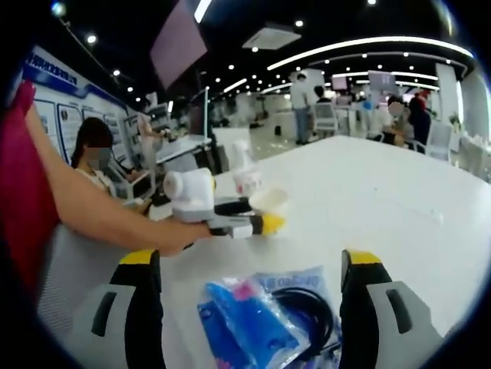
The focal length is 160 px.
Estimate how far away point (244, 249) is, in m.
0.294
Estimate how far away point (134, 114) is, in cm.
365.9
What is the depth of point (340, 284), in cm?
17.9
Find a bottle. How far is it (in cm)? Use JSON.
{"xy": [248, 178], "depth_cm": 33.8}
